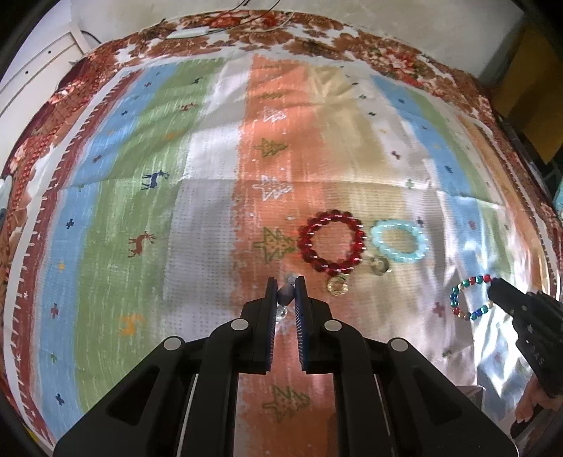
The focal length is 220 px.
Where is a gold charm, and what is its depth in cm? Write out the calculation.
Pixel: (337, 286)
Edge pixels: (336, 295), (338, 274)
Span in pixels = sqrt((338 - 336)^2 + (295 - 274)^2) = 21 px
Real span: about 2.0 cm
Depth = focal length * real span / span in pixels = 220 * 2.0 / 21 = 21.0 cm
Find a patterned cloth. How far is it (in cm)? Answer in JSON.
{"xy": [172, 170], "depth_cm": 22.7}
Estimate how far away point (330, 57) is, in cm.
45.0
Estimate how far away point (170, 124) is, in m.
0.263
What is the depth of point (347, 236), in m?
0.223
